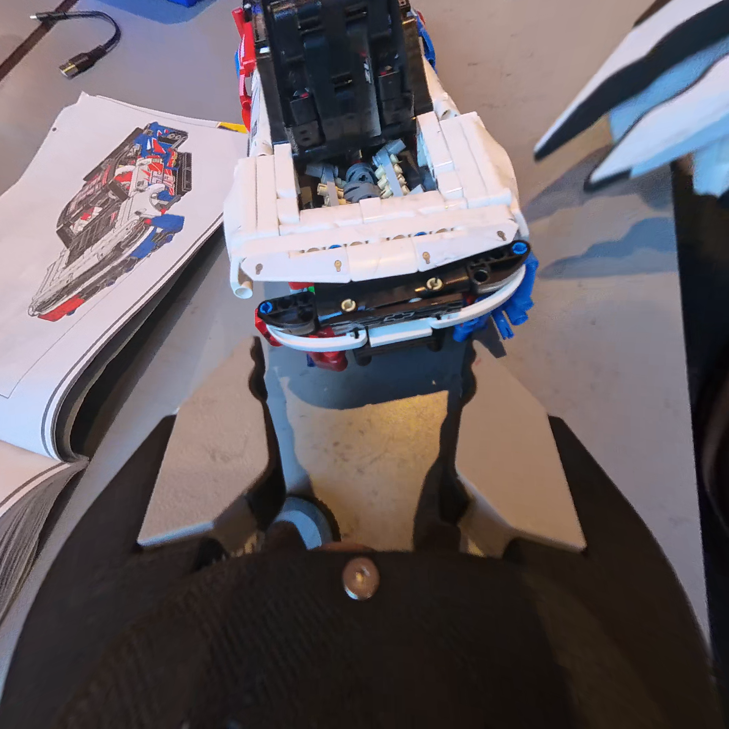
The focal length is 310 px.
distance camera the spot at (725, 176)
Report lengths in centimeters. 13.7
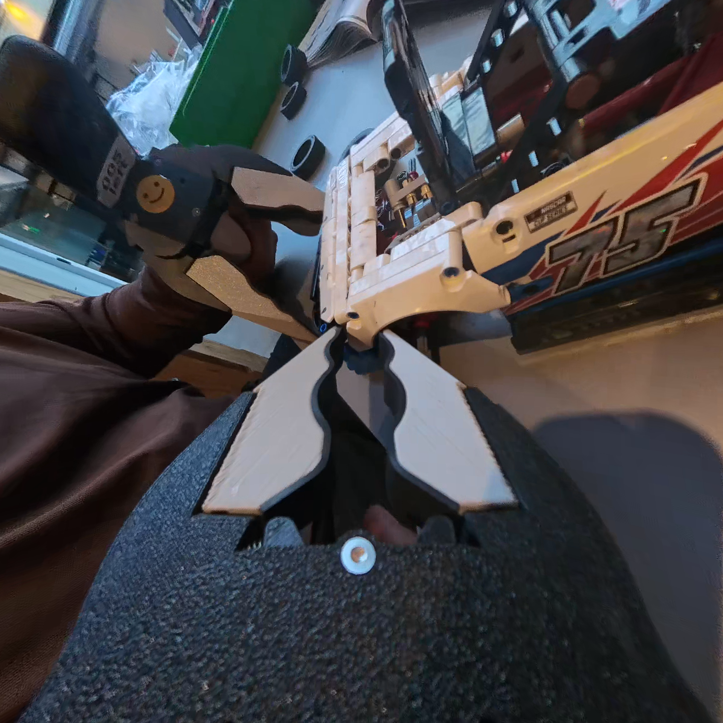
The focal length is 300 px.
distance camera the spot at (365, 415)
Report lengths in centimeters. 17.3
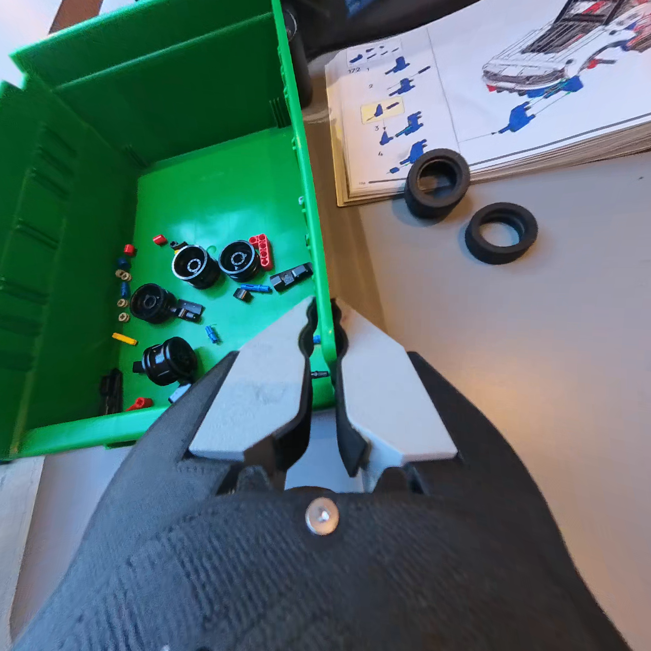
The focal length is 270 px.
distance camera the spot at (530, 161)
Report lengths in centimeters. 20.4
